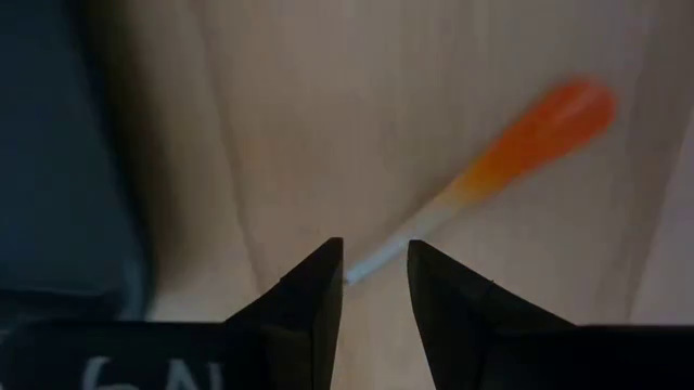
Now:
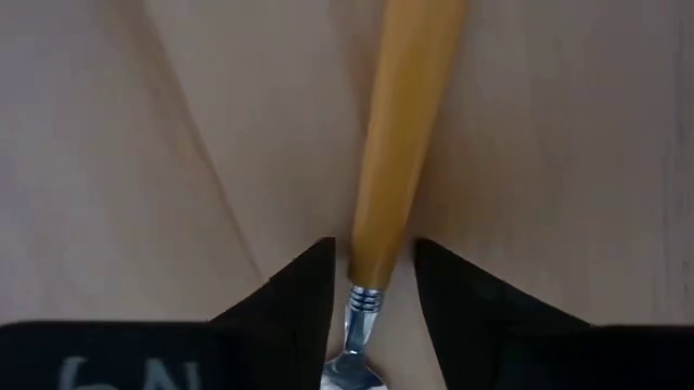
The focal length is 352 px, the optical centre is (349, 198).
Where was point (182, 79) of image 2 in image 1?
[662, 253]
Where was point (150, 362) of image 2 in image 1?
on the gripper
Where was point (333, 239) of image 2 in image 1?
on the gripper
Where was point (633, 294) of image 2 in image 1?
out of view
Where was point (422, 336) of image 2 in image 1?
out of view
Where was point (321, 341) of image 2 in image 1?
on the gripper
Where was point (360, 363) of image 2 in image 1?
out of view
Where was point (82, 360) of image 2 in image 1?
on the gripper
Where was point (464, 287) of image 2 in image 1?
on the gripper
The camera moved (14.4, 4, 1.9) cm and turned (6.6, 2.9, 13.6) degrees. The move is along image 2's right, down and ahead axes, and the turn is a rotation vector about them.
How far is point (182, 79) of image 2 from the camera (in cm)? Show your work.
In image 1: (662, 253)
Lens distortion: small
Without the rotation = (662, 253) rotated by (-6.6, -2.9, -13.6) degrees = (644, 220)
Disparity in x = 644 - 182 = 462 px
Pixels from centre = 644 - 349 = 295 px
Depth = (focal length × move right - pixels from centre × move ahead) / disparity = (352 × 14.4 - 295 × 1.9) / 462 = (5068.8 - 560.5) / 462 = 4508.3 / 462 = 9.8 cm
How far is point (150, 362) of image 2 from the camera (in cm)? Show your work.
In image 1: it moves with the camera, so can't triangulate
Estimated depth ≈ 3.5 cm
